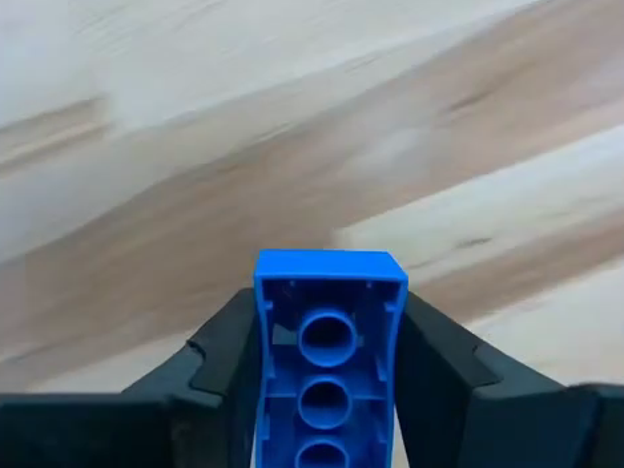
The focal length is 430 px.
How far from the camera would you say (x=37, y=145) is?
10.6cm

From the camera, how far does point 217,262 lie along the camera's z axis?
0.12 metres

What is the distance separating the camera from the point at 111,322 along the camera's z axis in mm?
117

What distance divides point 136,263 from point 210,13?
70 millimetres

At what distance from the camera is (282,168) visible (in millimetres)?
121

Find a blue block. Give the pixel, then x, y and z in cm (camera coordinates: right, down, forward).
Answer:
(329, 351), at (0.4, 2.5, 9.3)

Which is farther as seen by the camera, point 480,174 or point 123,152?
point 480,174

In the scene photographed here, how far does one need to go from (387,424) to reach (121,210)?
85mm

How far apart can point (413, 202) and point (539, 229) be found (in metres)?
0.04

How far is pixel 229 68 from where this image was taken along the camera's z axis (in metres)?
0.11

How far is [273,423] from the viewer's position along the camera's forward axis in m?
0.10

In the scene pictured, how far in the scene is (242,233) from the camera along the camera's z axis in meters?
0.12

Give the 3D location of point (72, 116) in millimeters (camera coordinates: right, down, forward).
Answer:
(-62, -30, 107)

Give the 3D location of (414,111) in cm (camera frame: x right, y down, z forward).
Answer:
(2.9, -3.6, 12.7)

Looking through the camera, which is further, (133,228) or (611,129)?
(611,129)

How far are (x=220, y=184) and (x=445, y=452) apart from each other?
8.4cm

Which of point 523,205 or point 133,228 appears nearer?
point 133,228

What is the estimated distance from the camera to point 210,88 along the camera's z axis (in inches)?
4.48
